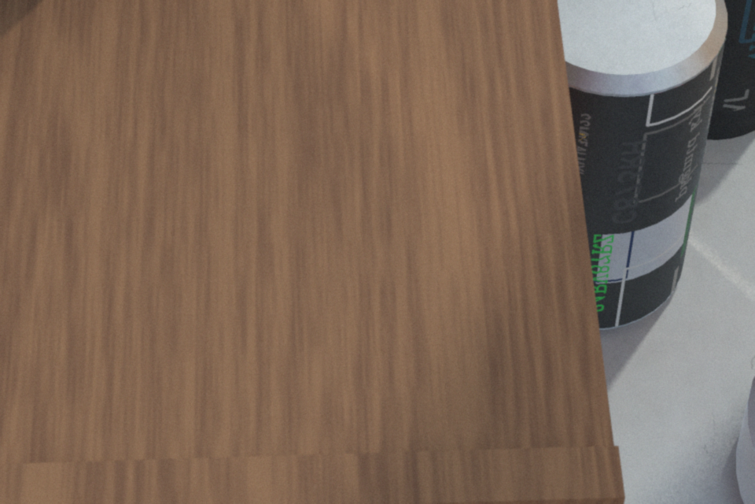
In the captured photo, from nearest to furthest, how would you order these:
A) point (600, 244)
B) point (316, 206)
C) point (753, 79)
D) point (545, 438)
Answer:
point (545, 438)
point (316, 206)
point (600, 244)
point (753, 79)

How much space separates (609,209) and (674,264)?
0.172 ft

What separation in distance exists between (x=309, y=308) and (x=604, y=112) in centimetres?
34.5

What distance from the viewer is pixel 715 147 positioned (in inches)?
30.86

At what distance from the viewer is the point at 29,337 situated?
0.31 m

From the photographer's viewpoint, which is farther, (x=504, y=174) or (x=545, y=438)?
(x=504, y=174)

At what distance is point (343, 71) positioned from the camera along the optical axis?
341 millimetres

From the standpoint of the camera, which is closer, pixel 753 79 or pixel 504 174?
pixel 504 174

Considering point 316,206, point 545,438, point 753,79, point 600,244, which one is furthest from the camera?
point 753,79

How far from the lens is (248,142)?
33.2 cm

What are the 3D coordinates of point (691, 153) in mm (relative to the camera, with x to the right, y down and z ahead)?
(96, -30, 677)

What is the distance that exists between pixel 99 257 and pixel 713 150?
49.2cm

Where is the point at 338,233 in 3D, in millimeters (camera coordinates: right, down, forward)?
(-6, -3, 321)

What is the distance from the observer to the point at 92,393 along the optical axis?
30.3 cm

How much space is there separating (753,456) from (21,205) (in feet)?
1.28

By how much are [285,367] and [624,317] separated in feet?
1.41

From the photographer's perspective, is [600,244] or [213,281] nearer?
[213,281]

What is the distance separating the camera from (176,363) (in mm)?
307

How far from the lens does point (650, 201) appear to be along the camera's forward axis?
0.68 metres

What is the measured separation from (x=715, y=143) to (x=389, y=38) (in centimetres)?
45.5

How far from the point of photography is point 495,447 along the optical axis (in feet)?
0.98

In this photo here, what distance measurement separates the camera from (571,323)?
0.31 meters

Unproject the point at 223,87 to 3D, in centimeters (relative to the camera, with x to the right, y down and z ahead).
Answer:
(-2.3, -2.5, 33.9)
